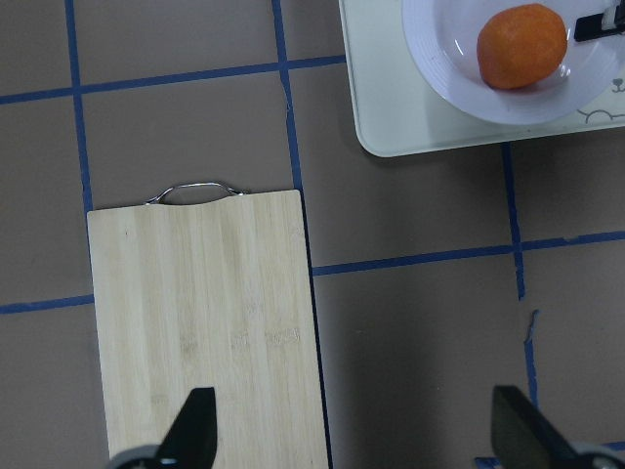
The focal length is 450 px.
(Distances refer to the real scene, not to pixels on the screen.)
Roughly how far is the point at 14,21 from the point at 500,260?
622 mm

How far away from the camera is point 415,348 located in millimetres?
512

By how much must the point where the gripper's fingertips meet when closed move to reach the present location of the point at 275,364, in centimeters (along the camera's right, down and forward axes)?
(-5.6, 8.4, 34.0)

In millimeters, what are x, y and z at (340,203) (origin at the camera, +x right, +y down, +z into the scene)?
(29, -37, 516)

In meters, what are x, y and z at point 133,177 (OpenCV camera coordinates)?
(-0.208, -0.067, 0.517)

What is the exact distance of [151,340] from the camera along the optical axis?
50.4 centimetres

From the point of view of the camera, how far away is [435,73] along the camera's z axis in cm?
44.4

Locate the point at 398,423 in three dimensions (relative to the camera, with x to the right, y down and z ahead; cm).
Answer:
(9.5, 21.1, 51.1)

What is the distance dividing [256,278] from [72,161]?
0.825 feet

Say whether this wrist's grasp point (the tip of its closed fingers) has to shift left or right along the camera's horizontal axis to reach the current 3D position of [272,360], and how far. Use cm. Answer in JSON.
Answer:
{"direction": "left", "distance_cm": 5.9}

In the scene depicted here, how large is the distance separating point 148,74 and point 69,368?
34.8cm

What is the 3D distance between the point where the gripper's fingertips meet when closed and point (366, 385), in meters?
0.372

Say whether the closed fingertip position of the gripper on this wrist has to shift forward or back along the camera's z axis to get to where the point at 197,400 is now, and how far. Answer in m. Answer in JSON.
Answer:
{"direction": "back", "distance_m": 0.023}

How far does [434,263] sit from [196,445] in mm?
423

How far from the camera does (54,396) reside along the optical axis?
0.515 metres

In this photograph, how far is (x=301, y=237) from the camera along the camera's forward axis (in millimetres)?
502

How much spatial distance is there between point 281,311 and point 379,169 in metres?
0.194

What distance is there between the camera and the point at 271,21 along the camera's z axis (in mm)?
519

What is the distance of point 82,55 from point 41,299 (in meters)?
0.284

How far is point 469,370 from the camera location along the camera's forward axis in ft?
1.672

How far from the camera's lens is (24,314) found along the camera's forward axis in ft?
1.696

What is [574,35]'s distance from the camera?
0.437 meters
